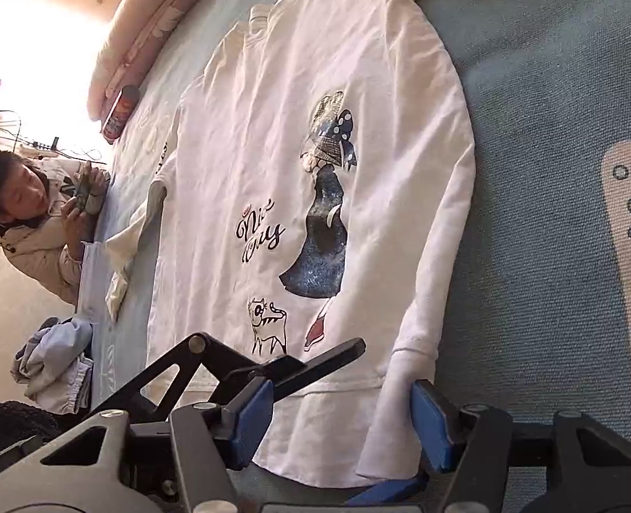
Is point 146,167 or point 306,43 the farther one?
point 146,167

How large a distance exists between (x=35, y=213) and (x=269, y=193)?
106.6cm

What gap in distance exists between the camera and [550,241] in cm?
16.5

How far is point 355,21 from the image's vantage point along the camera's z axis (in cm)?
32.0

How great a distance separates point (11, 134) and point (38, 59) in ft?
1.752

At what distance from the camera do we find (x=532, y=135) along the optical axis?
7.14 inches

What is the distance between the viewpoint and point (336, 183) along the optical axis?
0.287 meters

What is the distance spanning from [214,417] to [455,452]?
5.7 cm

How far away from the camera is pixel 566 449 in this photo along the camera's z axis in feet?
0.219

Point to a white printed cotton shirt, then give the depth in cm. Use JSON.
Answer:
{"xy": [300, 126], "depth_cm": 34.2}

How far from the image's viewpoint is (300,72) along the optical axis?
0.369 metres

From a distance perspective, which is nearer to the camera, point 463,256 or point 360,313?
point 463,256

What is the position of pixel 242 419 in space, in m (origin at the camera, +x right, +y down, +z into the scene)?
(-0.018, 0.040, 0.099)

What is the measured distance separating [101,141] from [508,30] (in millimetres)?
2238

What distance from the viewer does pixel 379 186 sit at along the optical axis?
0.252m

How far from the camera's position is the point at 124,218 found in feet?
2.732

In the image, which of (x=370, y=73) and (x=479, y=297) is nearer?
(x=479, y=297)

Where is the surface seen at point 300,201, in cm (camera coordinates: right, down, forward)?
(-1.2, -4.1, 31.7)
